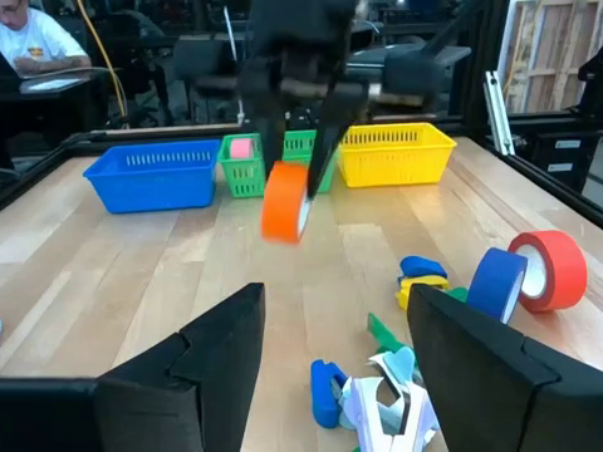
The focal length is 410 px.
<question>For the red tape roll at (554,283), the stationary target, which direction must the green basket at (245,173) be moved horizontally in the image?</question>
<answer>right</answer>
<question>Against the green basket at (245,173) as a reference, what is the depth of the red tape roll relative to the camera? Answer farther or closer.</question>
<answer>closer</answer>
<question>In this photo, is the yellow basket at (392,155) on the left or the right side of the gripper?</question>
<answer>right</answer>
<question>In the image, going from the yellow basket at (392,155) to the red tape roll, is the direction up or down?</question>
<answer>down</answer>
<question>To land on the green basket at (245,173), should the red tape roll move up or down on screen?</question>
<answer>up</answer>
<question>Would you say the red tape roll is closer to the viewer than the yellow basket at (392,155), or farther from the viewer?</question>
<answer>closer</answer>
